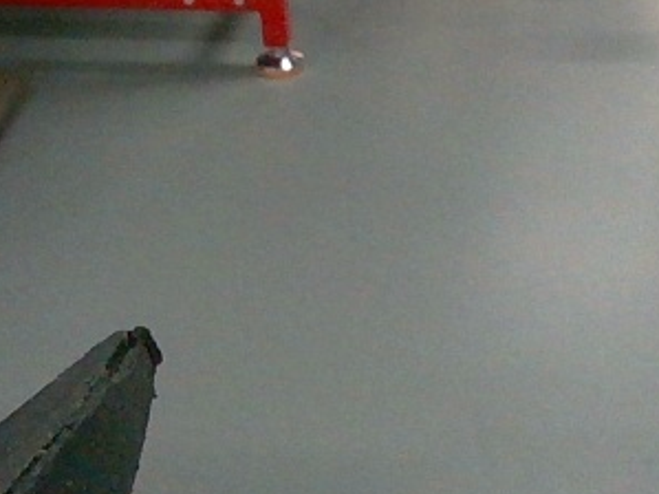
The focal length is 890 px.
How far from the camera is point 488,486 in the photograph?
789 millimetres

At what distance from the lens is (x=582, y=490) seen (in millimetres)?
778

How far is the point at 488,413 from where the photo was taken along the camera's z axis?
0.853m

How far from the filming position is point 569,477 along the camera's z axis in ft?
2.588

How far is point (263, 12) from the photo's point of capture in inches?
54.59

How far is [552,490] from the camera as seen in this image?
781 millimetres

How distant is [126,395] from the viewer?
0.332ft
